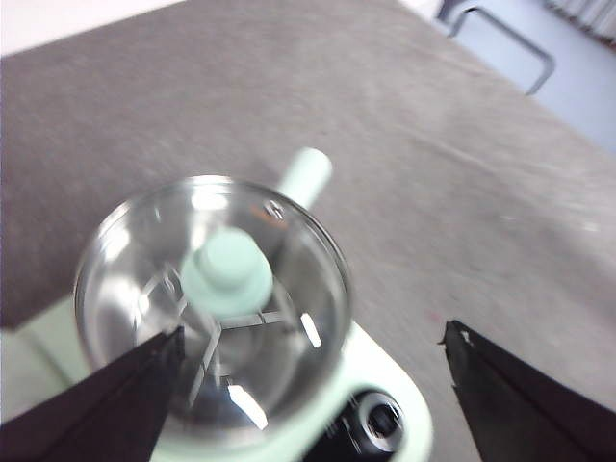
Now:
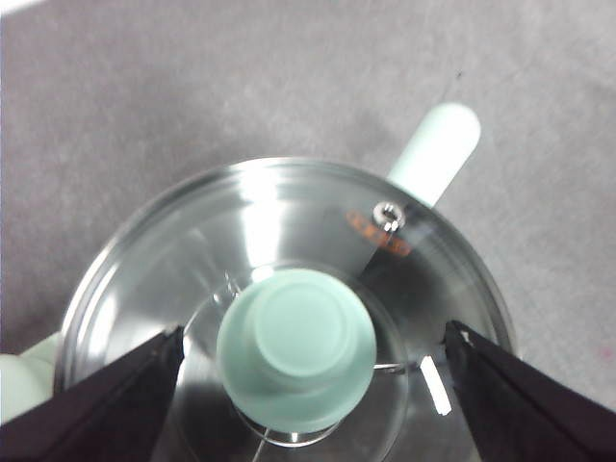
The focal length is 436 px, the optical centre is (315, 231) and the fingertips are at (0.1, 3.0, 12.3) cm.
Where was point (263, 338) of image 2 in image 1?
[213, 260]
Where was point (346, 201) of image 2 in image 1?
[251, 203]
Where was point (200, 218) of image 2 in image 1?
[158, 215]
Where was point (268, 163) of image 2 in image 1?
[201, 181]
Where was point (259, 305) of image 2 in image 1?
[208, 246]
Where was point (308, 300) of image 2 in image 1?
[235, 241]
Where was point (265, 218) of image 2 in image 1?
[201, 213]
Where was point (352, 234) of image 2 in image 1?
[256, 222]
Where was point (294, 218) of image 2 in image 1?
[219, 213]
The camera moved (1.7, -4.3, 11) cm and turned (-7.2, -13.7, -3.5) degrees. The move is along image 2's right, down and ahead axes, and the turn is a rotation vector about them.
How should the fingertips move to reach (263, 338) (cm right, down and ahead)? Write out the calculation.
Same point in image 1: (213, 260)
Lens distortion: small
Without the rotation = (213, 260) rotated by (7.2, 13.7, 3.5) degrees = (319, 202)
Parallax in y = 202 - 338 = -136 px
Pixels from centre = 202 - 231 = -29 px
Depth = (focal length * move down - pixels from centre * move ahead) / parallax = (436 * (-4.3) - (-29) * 11) / (-136) = (-1874.8 - (-319)) / (-136) = -1555.8 / (-136) = 11.4 cm
Right of the camera = (x - centre x) * depth / focal length = (263 - 315) * 11.4 / 436 = -1.4 cm
Down from the camera = (y - centre y) * depth / focal length = (338 - 231) * 11.4 / 436 = 2.8 cm
From the fingertips = (right, down, depth) - fingertips = (-1.4, 2.8, 11.4) - (0.1, 3.0, 12.3) = (-1.5, -0.2, -0.9) cm
Between the fingers? yes
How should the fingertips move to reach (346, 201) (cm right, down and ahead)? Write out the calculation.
Same point in image 1: (251, 203)
Lens distortion: small
Without the rotation = (251, 203) rotated by (7.2, 13.7, 3.5) degrees = (359, 147)
Parallax in y = 147 - 201 = -54 px
Pixels from centre = 147 - 231 = -84 px
Depth = (focal length * move down - pixels from centre * move ahead) / parallax = (436 * (-4.3) - (-84) * 11) / (-54) = (-1874.8 - (-924)) / (-54) = -950.8 / (-54) = 17.6 cm
Right of the camera = (x - centre x) * depth / focal length = (346 - 315) * 17.6 / 436 = 1.3 cm
Down from the camera = (y - centre y) * depth / focal length = (201 - 231) * 17.6 / 436 = -1.2 cm
From the fingertips = (right, down, depth) - fingertips = (1.3, -1.2, 17.6) - (0.1, 3.0, 12.3) = (1.2, -4.2, 5.3) cm
Between the fingers? no
